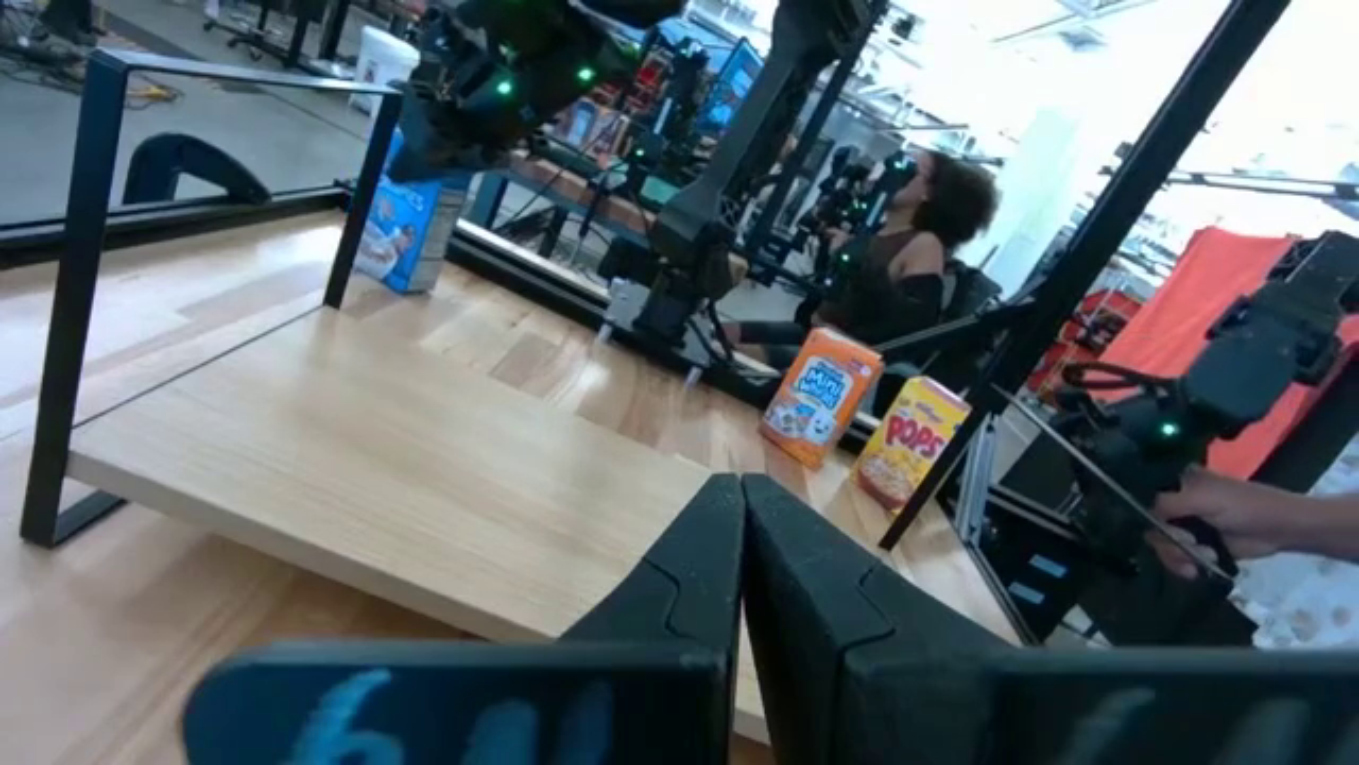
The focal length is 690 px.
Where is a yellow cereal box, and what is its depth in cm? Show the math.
Pixel: (926, 413)
Edge pixels: (870, 494), (943, 387)
Span in the image = √((943 - 870)² + (494 - 387)²) = 130 px
Actual span ≈ 12.9 cm
Depth = focal length · actual span / span in the image = 690 · 12.9 / 130 = 68.5 cm
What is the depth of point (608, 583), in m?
0.31
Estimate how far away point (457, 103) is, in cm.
49.6
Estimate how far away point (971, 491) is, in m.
0.72
